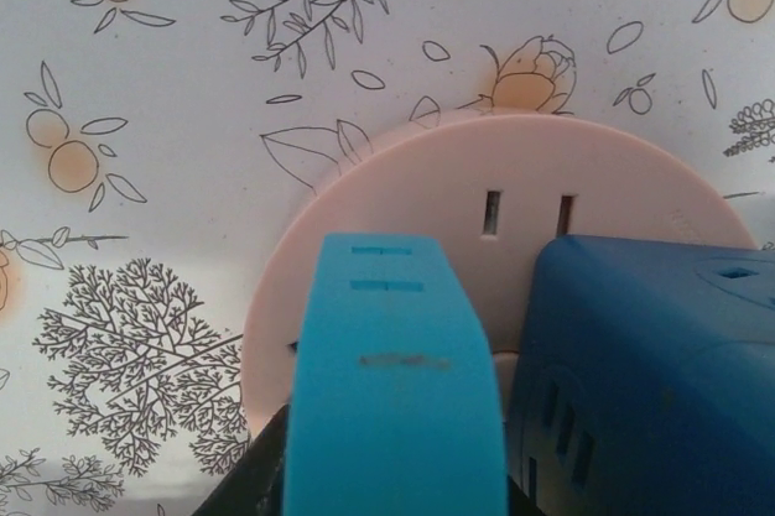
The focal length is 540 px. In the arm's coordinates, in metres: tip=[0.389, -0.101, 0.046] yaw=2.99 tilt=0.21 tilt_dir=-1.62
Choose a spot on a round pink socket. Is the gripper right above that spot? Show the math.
Round pink socket: at (505, 207)
Spot straight below the gripper: (369, 343)
Error right in the picture ≈ 0.028 m
Error up in the picture ≈ 0.036 m
Picture right, in the arm's axes = (cos(yaw), sin(yaw)) = (cos(2.99), sin(2.99)) = (-0.989, 0.151)
Picture up, in the arm's axes = (-sin(yaw), cos(yaw)) = (-0.151, -0.989)
Move = error right × picture right + error up × picture up = 0.028 × (-0.989, 0.151) + 0.036 × (-0.151, -0.989) = (-0.033, -0.031) m
Target = tip + move = (0.389, -0.101) + (-0.033, -0.031) = (0.356, -0.132) m
Distance to move = √((-0.033)² + (-0.031)²) = 0.045 m
Lined up (within 0.02 m)? 0.045 ≥ 0.02, so no
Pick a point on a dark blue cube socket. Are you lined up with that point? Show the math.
Dark blue cube socket: at (695, 387)
Spot straight below the gripper: (369, 343)
Error right in the picture ≈ 0.039 m
Error up in the picture ≈ 0.023 m (measured parallel to the ground, though from here the point appears below the landing spot)
Picture right, in the arm's axes = (cos(yaw), sin(yaw)) = (cos(2.99), sin(2.99)) = (-0.989, 0.151)
Picture up, in the arm's axes = (-sin(yaw), cos(yaw)) = (-0.151, -0.989)
Move = error right × picture right + error up × picture up = 0.039 × (-0.989, 0.151) + 0.023 × (-0.151, -0.989) = (-0.042, -0.017) m
Target = tip + move = (0.389, -0.101) + (-0.042, -0.017) = (0.347, -0.118) m
Distance to move = √((-0.042)² + (-0.017)²) = 0.045 m
Lined up (within 0.02 m)? 0.045 ≥ 0.02, so no
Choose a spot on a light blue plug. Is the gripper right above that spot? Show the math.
Light blue plug: at (393, 400)
Spot straight below the gripper: (369, 343)
Error right in the picture ≈ 0.004 m
Error up in the picture ≈ 0.027 m (measured parallel to the ground, though from here the point appears below the landing spot)
Picture right, in the arm's axes = (cos(yaw), sin(yaw)) = (cos(2.99), sin(2.99)) = (-0.989, 0.151)
Picture up, in the arm's axes = (-sin(yaw), cos(yaw)) = (-0.151, -0.989)
Move = error right × picture right + error up × picture up = 0.004 × (-0.989, 0.151) + 0.027 × (-0.151, -0.989) = (-0.008, -0.026) m
Target = tip + move = (0.389, -0.101) + (-0.008, -0.026) = (0.381, -0.127) m
Distance to move = √((-0.008)² + (-0.026)²) = 0.027 m
Lined up (within 0.02 m)? 0.027 ≥ 0.02, so no
